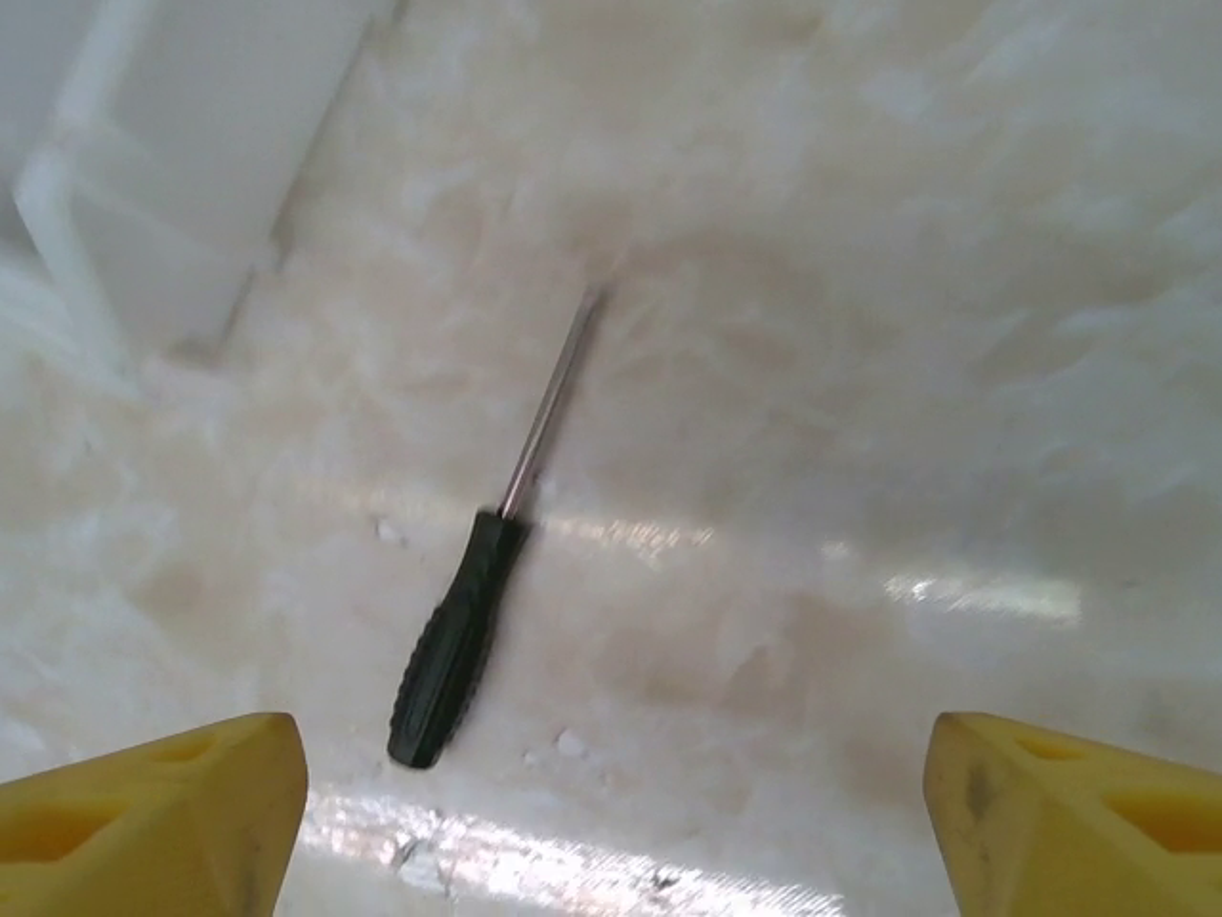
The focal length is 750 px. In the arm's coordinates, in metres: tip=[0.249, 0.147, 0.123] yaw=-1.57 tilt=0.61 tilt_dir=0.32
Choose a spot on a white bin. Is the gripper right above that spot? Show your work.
White bin: at (159, 119)
Going straight down, the gripper lands at: (703, 648)
Offset right in the image: about -0.125 m
Offset up in the image: about 0.132 m
Image right, in the arm's axes = (cos(yaw), sin(yaw)) = (cos(-1.57), sin(-1.57)) = (0.001, -1.000)
Image up, in the arm's axes = (-sin(yaw), cos(yaw)) = (1.000, 0.001)
Move = offset right * image right + offset up * image up = -0.125 * (0.001, -1.000) + 0.132 * (1.000, 0.001) = (0.132, 0.125) m
New position = tip + move = (0.249, 0.147) + (0.132, 0.125) = (0.381, 0.272) m
Distance to move = sqrt(0.132^2 + 0.125^2) = 0.182 m
Lined up (within 0.02 m)? 0.182 >= 0.02, so no
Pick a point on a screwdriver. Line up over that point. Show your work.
Screwdriver: at (443, 673)
Going straight down, the gripper lands at: (703, 648)
Offset right in the image: about -0.069 m
Offset up in the image: about -0.007 m
Image right, in the arm's axes = (cos(yaw), sin(yaw)) = (cos(-1.57), sin(-1.57)) = (0.001, -1.000)
Image up, in the arm's axes = (-sin(yaw), cos(yaw)) = (1.000, 0.001)
Move = offset right * image right + offset up * image up = -0.069 * (0.001, -1.000) + (-0.007) * (1.000, 0.001) = (-0.007, 0.069) m
New position = tip + move = (0.249, 0.147) + (-0.007, 0.069) = (0.242, 0.216) m
Distance to move = sqrt((-0.007)^2 + 0.069^2) = 0.069 m
Lined up before the move (within 0.02 m)? 0.069 >= 0.02, so no
